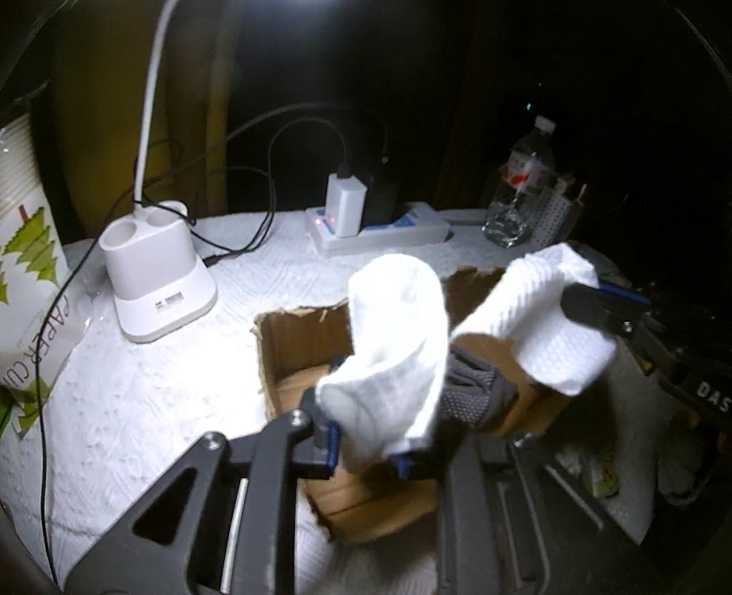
Operator: camera to the cardboard box @ (298, 348) distance pls
[millimetres] Leave out the unit.
Robot: 182
Operator: Depth of the point at (270, 136) from the viewer? [millimetres] Leave out the unit.
Robot: 398
Operator: depth from camera for the point at (373, 503)
[millimetres] Leave out the unit.
Robot: 143
Operator: Pick the farther one: the point at (473, 361) or the point at (157, 416).
Robot: point at (473, 361)
Operator: Estimate depth: the point at (179, 176). [millimetres] Leave out the unit.
Robot: 345
Operator: Of the point at (405, 221) and the point at (154, 231), which is a longer way from the camera?
Robot: point at (405, 221)
Operator: How far from the cardboard box @ (298, 348) is the point at (373, 503)? [millimetres] Leave out the unit.
Robot: 116
Operator: If I drew a straight line from the point at (157, 416) to the point at (473, 361), how long would it be? [millimetres] Leave out the unit.
Robot: 259
